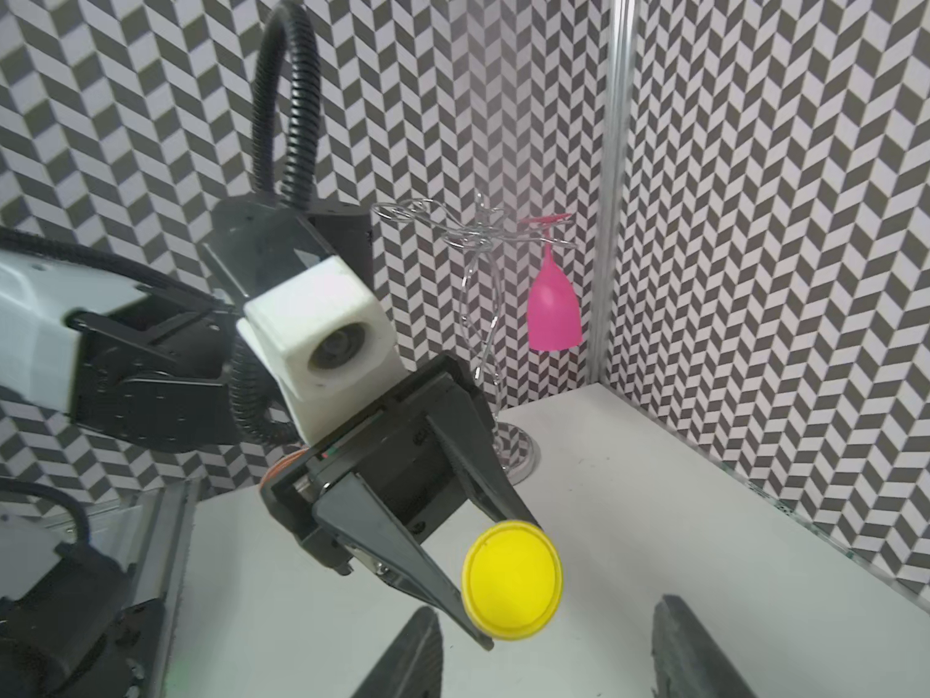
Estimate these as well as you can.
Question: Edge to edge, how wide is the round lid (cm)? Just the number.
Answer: 3.3

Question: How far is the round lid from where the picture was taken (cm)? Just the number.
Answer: 13.3

